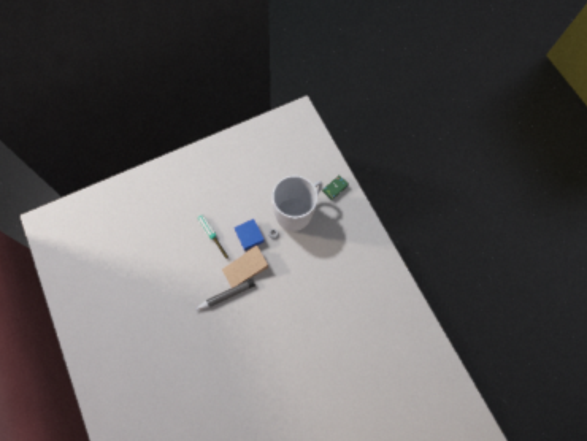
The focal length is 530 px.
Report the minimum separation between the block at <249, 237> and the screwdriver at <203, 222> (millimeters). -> 35 mm
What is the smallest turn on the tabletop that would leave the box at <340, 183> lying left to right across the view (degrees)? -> 42°
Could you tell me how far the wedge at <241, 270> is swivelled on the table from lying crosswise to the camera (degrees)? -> 30°
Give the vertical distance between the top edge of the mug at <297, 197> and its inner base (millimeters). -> 115 mm
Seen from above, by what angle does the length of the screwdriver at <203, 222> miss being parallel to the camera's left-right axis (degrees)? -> 55°
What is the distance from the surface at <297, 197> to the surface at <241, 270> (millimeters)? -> 205 mm
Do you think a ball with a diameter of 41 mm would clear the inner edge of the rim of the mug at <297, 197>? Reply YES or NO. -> YES
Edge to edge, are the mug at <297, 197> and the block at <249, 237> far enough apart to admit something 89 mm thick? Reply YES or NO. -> NO
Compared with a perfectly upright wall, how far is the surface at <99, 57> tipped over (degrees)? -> 0°
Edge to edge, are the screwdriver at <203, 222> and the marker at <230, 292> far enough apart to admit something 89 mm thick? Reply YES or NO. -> NO
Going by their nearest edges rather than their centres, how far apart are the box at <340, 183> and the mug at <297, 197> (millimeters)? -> 23 mm
